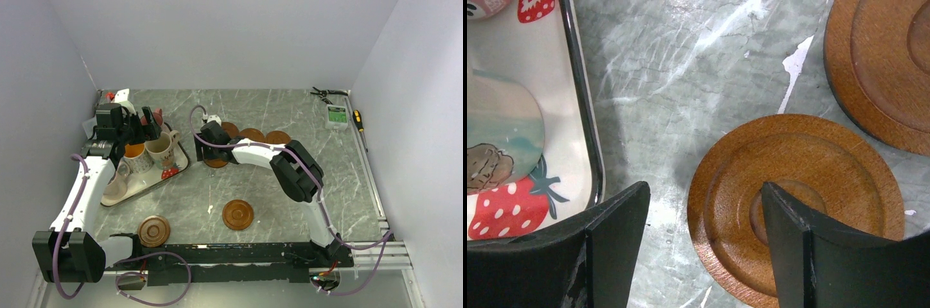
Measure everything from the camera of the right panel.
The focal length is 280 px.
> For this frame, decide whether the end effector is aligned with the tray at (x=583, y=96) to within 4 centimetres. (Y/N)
N
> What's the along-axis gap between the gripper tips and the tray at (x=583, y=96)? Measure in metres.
about 0.046 metres
